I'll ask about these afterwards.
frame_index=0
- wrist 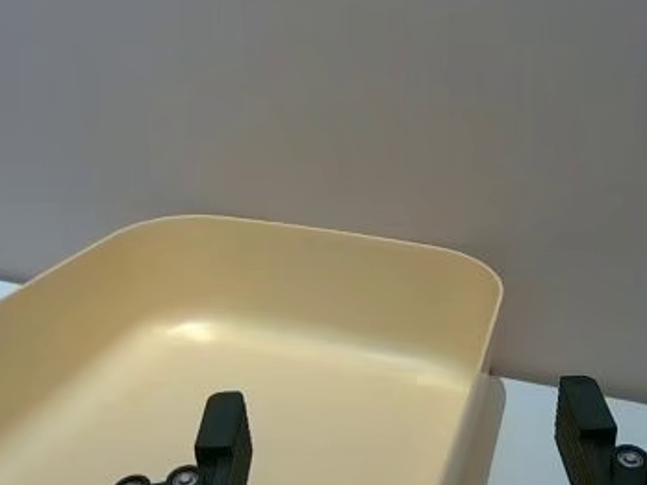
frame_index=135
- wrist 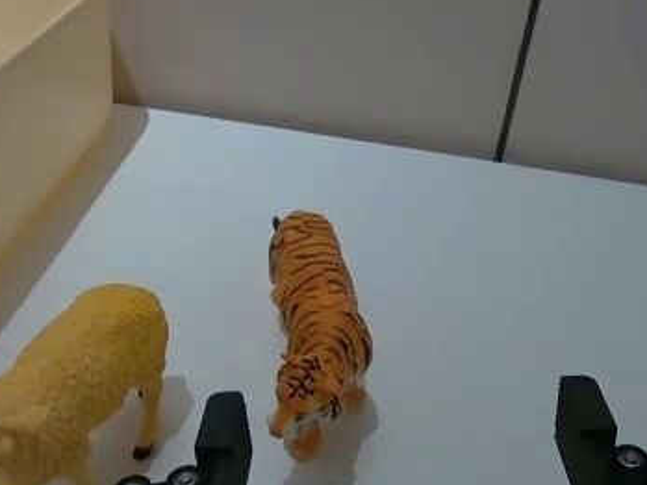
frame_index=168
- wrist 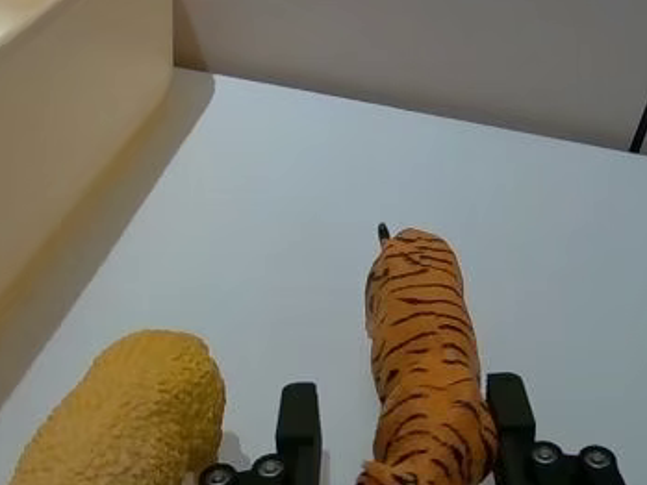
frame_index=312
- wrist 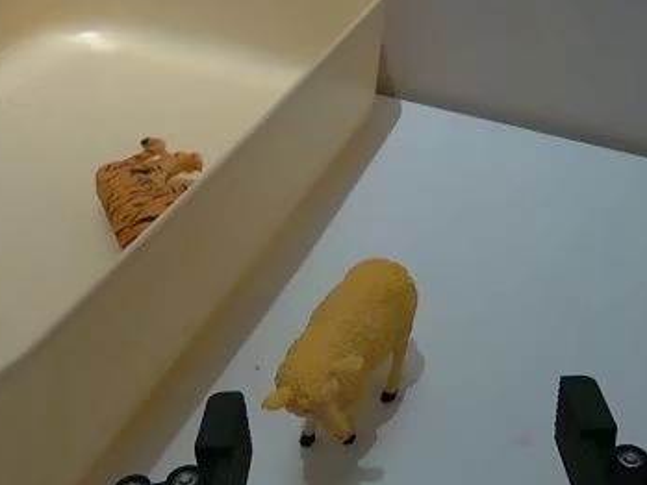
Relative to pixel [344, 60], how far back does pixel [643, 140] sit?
around 6.0cm
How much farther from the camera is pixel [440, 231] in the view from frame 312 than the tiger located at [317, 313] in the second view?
13.7cm
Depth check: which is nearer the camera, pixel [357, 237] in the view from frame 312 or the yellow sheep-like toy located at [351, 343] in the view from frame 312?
the yellow sheep-like toy located at [351, 343] in the view from frame 312
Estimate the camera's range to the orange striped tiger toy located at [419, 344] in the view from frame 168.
around 16.9cm
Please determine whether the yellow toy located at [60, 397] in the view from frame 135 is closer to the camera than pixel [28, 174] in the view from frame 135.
yes
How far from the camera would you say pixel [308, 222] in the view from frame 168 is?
around 26.2cm
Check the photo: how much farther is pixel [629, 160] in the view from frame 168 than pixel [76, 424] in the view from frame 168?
around 15.6cm
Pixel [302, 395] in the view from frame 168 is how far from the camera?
around 16.8cm
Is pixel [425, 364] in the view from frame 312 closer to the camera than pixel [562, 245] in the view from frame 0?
yes
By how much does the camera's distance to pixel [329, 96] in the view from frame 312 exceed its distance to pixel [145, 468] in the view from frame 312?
around 7.1cm
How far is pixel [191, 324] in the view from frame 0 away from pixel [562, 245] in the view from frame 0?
around 24.8cm
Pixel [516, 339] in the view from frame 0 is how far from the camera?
around 44.5cm
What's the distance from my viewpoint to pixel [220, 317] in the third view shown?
around 23.1cm
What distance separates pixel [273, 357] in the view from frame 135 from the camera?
around 27.7cm
